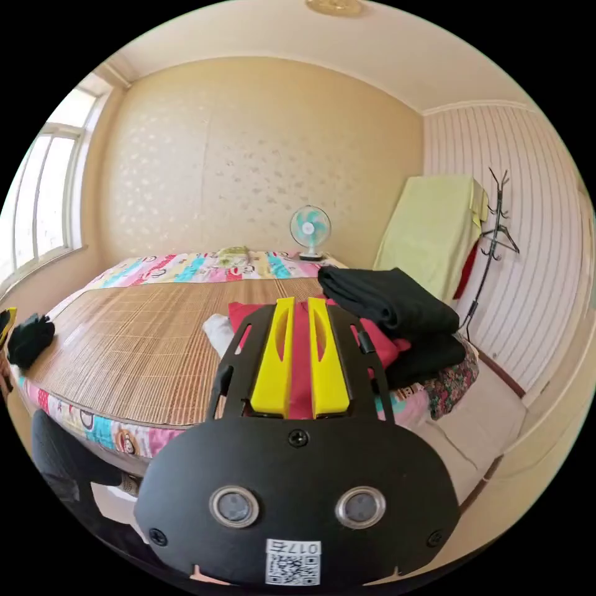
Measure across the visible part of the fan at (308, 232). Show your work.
Physical span ≈ 30.6 cm
Edge pixels: (290, 232), (329, 232)
Apparent span = 329 - 290 = 39 px
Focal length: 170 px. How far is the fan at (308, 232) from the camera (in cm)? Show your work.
Depth = focal length * physical span / apparent span = 170 * 30.6 / 39 = 133.4 cm
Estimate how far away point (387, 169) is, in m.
1.37
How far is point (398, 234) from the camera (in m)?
1.52
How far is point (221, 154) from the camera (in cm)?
104.8
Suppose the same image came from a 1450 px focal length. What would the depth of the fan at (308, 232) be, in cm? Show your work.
Depth = focal length * physical span / apparent span = 1450 * 30.6 / 39 = 1137.7 cm
